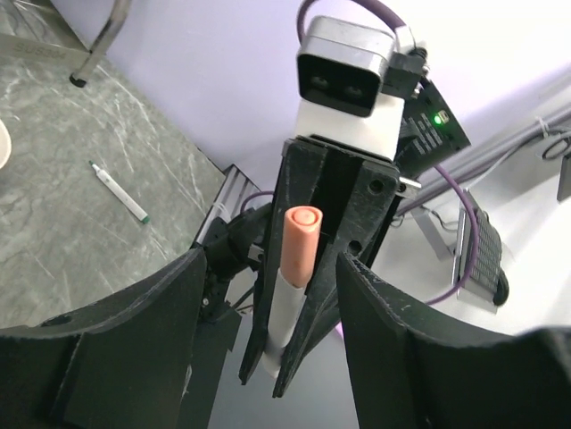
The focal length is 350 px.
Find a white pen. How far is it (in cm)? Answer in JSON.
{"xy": [102, 174], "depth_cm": 47.9}
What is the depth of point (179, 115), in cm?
73.2
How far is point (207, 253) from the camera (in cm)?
54.1
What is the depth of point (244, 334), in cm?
54.3
